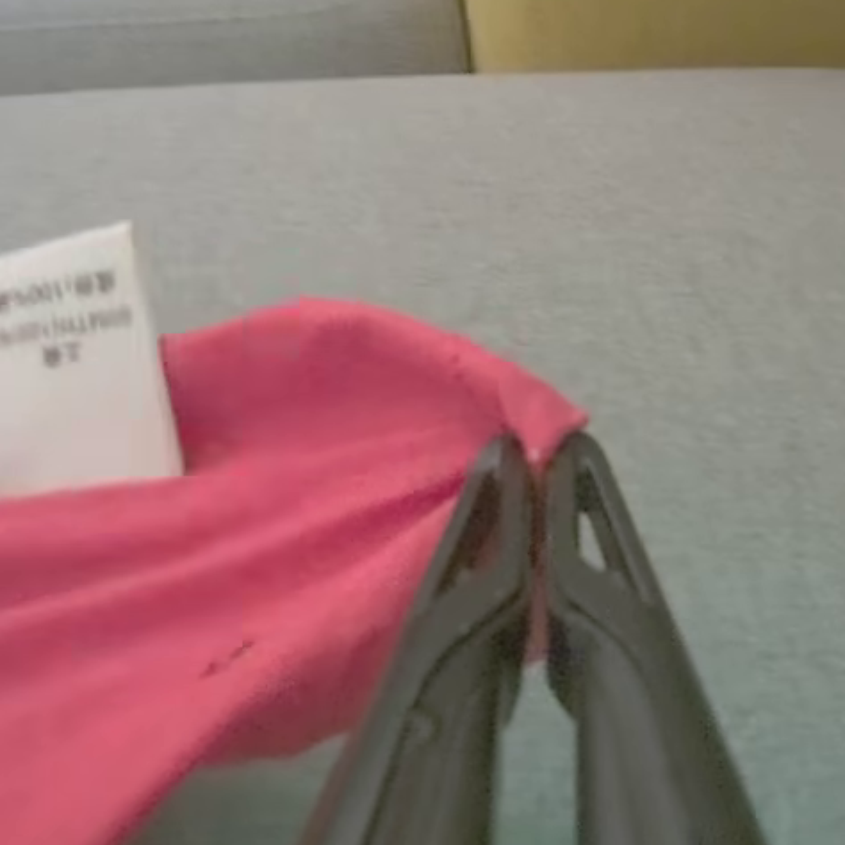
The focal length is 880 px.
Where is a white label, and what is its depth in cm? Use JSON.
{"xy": [63, 366], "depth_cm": 11.0}
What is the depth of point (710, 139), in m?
0.34
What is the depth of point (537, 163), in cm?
31.8
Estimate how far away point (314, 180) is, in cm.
30.4
